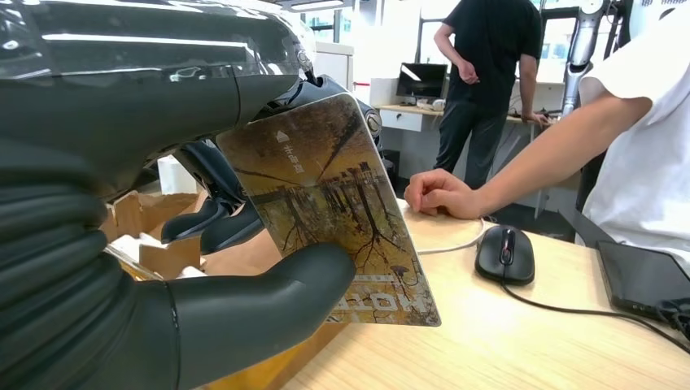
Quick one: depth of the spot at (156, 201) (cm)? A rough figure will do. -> 34 cm
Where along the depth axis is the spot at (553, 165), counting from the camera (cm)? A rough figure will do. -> 55 cm
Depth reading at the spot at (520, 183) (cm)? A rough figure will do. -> 55 cm
